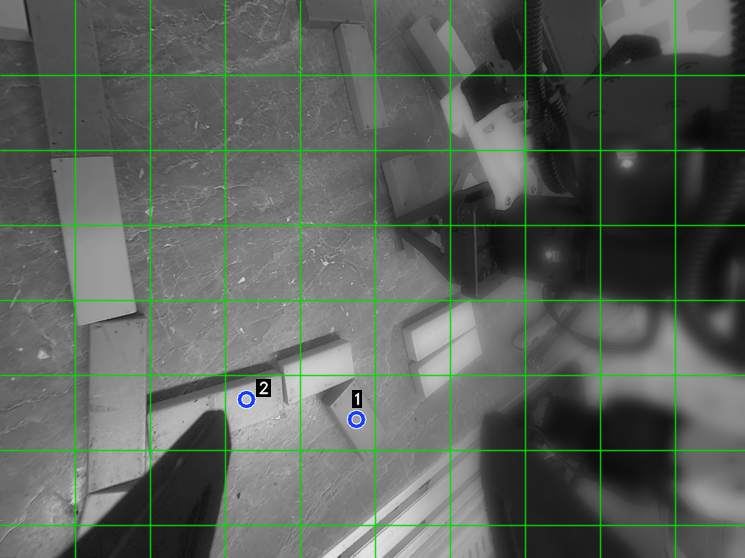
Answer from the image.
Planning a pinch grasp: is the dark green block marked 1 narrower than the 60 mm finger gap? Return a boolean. True
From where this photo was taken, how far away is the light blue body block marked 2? Roughly 246 mm.
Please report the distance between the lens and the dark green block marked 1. 291 mm or so.
